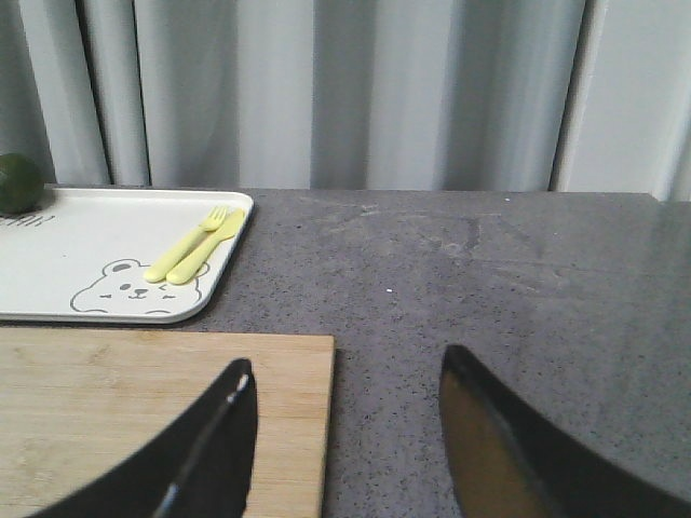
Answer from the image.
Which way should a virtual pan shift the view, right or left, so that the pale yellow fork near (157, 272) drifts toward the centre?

left

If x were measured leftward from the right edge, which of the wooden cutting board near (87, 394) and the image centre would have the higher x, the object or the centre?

the object

